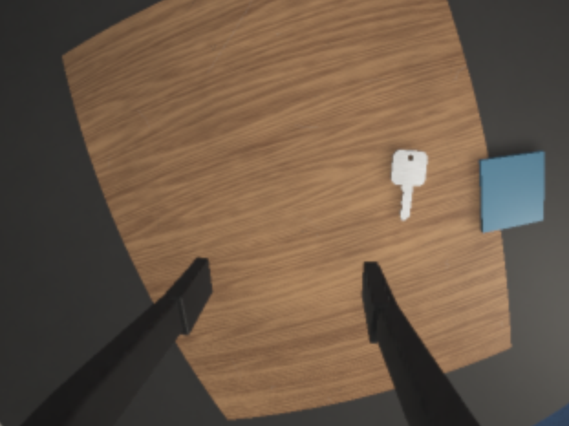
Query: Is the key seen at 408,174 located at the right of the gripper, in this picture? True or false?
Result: True.
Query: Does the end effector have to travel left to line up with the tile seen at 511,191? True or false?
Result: False.
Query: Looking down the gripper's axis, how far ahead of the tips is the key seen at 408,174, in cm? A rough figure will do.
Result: 9
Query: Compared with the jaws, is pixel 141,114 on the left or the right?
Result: left
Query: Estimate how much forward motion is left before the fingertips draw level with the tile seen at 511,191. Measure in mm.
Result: 94
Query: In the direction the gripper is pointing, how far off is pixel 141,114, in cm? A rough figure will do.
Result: 9
